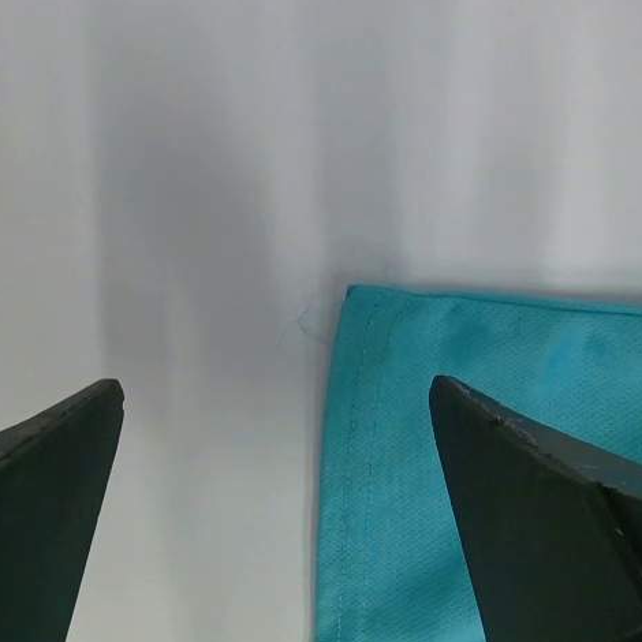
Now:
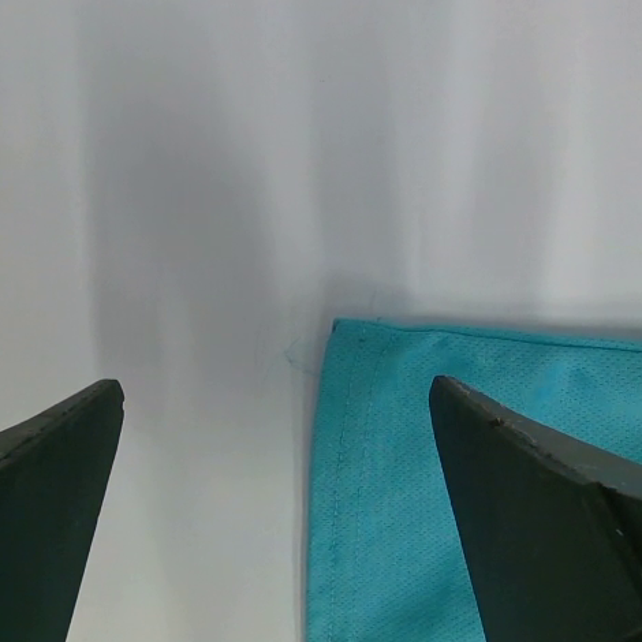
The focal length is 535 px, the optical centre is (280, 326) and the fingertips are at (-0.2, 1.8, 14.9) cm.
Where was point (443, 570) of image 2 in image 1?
[455, 541]
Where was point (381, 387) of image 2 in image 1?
[395, 354]
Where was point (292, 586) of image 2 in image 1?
[302, 561]
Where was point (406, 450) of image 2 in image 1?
[418, 419]
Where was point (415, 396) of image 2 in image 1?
[429, 364]
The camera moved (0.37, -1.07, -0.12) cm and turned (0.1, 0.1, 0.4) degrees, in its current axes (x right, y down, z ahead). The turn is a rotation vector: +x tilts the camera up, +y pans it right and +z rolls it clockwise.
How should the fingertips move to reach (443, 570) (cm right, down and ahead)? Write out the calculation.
In image 1: (455, 541)
Lens distortion: small
Corrected for the turn = (455, 541) rotated by (-0.1, -0.1, -0.4) degrees = (456, 541)
Shift in y = 541 - 570 = -29 px
Pixels from centre = 541 - 326 = 215 px
Depth = (focal length * move down - pixels from centre * move ahead) / shift = (535 * (-1.07) - 215 * (-0.12)) / (-29) = (-572.45 - (-25.8)) / (-29) = -546.65 / (-29) = 18.8 cm
Right of the camera = (x - centre x) * depth / focal length = (443 - 280) * 18.8 / 535 = 5.7 cm
Down from the camera = (y - centre y) * depth / focal length = (570 - 326) * 18.8 / 535 = 8.6 cm
From the fingertips = (right, down, depth) - fingertips = (5.7, 8.6, 18.8) - (-0.2, 1.8, 14.9) = (5.9, 6.8, 3.9) cm
Between the fingers? no
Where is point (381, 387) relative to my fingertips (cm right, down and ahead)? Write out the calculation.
In image 1: (395, 354)
Lens distortion: small
Corrected for the turn = (395, 354) rotated by (-0.1, -0.1, -0.4) degrees = (394, 354)
Shift in y = 354 - 387 = -33 px
Pixels from centre = 354 - 326 = 28 px
Depth = (focal length * move down - pixels from centre * move ahead) / shift = (535 * (-1.07) - 28 * (-0.12)) / (-33) = (-572.45 - (-3.36)) / (-33) = -569.09 / (-33) = 17.2 cm
Right of the camera = (x - centre x) * depth / focal length = (381 - 280) * 17.2 / 535 = 3.2 cm
Down from the camera = (y - centre y) * depth / focal length = (387 - 326) * 17.2 / 535 = 2.0 cm
From the fingertips = (right, down, depth) - fingertips = (3.2, 2.0, 17.2) - (-0.2, 1.8, 14.9) = (3.4, 0.2, 2.3) cm
Between the fingers? no
